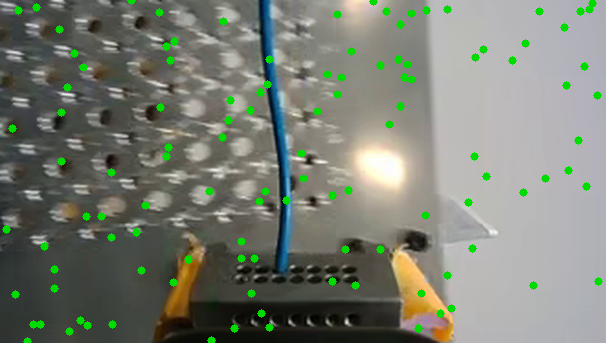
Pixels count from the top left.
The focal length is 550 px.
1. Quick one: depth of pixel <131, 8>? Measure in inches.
9.5 inches
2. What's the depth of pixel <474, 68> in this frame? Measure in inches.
11.6 inches
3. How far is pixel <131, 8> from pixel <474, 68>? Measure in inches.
6.8 inches
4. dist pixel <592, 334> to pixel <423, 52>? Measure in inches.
7.8 inches
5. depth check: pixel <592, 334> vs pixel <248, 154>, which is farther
Pixel <592, 334>
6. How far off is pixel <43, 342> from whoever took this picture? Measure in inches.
9.4 inches
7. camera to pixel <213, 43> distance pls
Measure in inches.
9.8 inches
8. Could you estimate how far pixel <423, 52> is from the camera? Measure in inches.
10.4 inches
